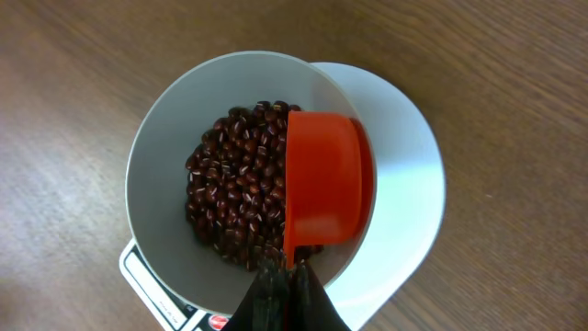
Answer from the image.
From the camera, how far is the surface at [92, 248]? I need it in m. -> 0.247 meters or so.
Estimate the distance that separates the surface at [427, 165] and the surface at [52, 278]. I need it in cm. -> Just about 30.8 centimeters.
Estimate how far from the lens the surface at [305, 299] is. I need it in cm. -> It's about 6.6 centimeters away.
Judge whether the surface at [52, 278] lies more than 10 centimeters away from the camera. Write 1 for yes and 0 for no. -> 1
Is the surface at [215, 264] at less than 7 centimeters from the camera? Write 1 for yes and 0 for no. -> 0
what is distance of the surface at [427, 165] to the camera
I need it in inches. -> Somewhere near 6.2 inches.
